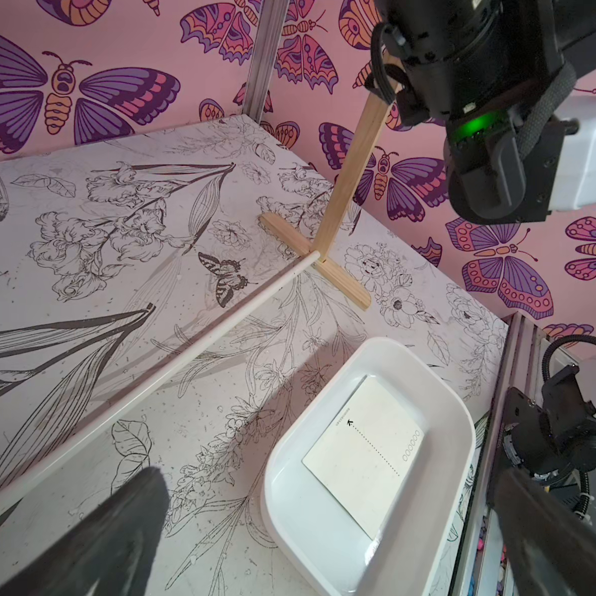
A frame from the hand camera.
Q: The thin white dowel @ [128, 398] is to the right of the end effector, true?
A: no
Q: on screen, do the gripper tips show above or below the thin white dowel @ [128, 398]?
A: below
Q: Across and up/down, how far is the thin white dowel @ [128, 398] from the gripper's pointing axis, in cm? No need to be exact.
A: left: 19 centimetres, then down: 13 centimetres
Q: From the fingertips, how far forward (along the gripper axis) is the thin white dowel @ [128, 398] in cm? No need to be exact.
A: about 18 centimetres
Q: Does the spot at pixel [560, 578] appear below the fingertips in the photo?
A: yes
